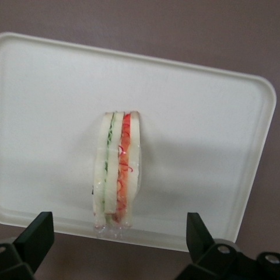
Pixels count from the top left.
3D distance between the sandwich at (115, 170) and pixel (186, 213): 5.7 inches
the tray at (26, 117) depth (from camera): 12.2 inches
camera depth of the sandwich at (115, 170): 10.2 inches
